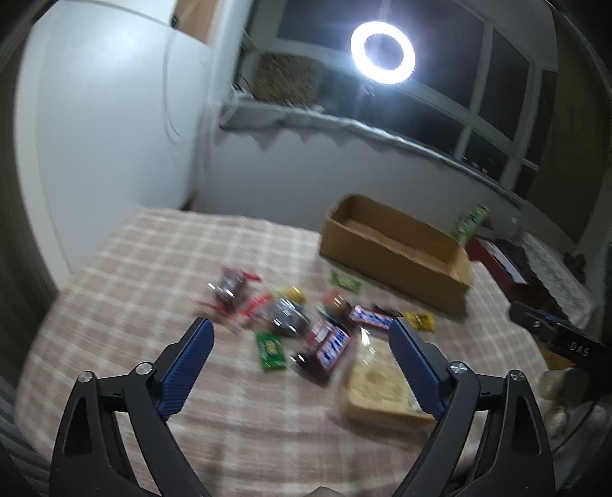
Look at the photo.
Operator: What's the depth of the spot at x=139, y=106 in this frame? Answer in centimeters.
Robot: 29.5 centimetres.
Operator: Tell me the distance between the spot at x=409, y=399 and the spot at x=355, y=67. Answer in centimeters.
Robot: 155.6 centimetres.
Operator: For the spot at x=261, y=447 and the spot at x=110, y=216, whose distance to the camera is larger?
Robot: The spot at x=110, y=216.
Operator: In terms of distance from the camera, by what margin does the spot at x=355, y=67 exceed the spot at x=181, y=371? Answer in centimeters.
Robot: 99.1 centimetres.
Operator: What depth would a depth sensor at the camera report for the spot at x=409, y=399? Answer in centimeters.
Robot: 16.1 centimetres.
